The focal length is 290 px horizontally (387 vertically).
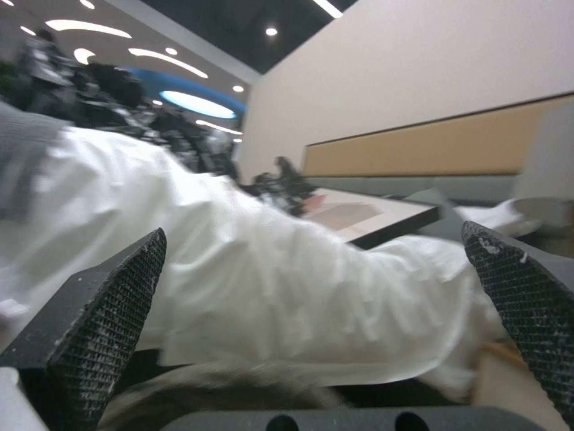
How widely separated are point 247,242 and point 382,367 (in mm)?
386

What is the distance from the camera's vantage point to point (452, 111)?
1.43m

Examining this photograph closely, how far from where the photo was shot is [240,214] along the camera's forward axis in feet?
1.69

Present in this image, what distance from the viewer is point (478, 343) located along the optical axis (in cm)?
87.1

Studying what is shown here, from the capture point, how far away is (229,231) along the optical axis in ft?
1.54

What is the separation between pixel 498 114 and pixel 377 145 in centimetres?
67.3

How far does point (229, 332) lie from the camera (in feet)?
1.50

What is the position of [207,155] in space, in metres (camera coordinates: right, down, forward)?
(-0.310, -0.171, 1.138)

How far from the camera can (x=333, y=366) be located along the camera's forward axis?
1.976ft

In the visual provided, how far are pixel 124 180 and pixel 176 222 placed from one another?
9.0 centimetres

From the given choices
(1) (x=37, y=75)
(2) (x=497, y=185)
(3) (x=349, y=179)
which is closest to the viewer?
(1) (x=37, y=75)

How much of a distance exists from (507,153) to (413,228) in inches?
26.81

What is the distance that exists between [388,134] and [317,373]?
1412 mm

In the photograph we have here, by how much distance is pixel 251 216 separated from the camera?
54.3cm

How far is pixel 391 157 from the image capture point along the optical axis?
1.69 metres

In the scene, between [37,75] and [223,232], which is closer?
[223,232]

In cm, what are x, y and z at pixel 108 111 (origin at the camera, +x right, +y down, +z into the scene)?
(-45.4, -19.7, 73.7)

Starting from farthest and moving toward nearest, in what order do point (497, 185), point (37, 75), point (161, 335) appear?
point (497, 185) > point (37, 75) > point (161, 335)

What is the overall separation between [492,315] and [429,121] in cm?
89.9

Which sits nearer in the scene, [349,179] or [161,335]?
[161,335]

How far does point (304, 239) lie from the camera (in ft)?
1.96

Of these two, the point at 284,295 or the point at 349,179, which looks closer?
the point at 284,295

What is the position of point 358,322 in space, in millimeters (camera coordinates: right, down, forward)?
(149, 169, 605)
